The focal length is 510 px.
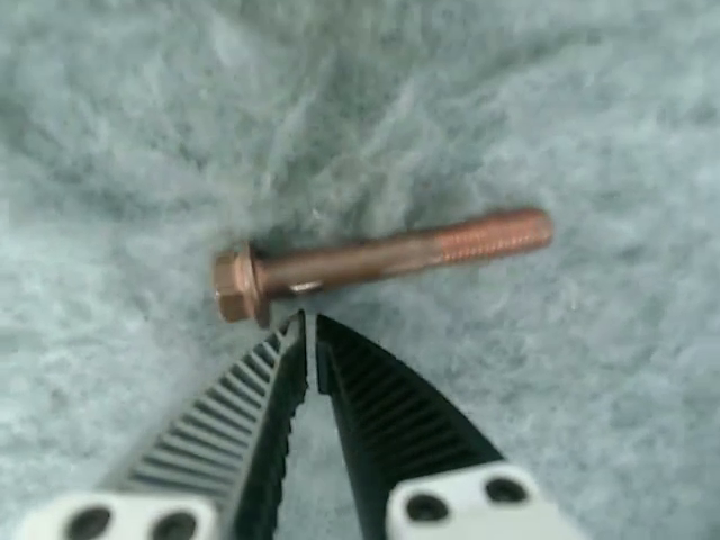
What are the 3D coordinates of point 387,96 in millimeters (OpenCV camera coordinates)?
(5, -37, 106)

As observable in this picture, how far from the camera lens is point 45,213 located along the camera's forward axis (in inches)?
4.42

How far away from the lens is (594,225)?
11.6 centimetres

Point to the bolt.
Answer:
(377, 259)

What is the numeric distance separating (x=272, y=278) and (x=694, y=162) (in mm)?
95

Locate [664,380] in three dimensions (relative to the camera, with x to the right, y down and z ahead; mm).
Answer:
(77, 27, 130)

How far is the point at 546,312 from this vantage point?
123 mm

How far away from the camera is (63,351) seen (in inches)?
4.87

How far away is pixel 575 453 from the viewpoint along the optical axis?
137 mm

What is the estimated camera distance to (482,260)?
0.383ft

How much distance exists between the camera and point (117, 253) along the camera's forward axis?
0.379 feet

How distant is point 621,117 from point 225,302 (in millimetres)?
93

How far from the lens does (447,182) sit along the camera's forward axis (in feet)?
0.366

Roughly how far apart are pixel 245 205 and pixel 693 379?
0.390ft

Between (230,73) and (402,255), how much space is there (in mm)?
52
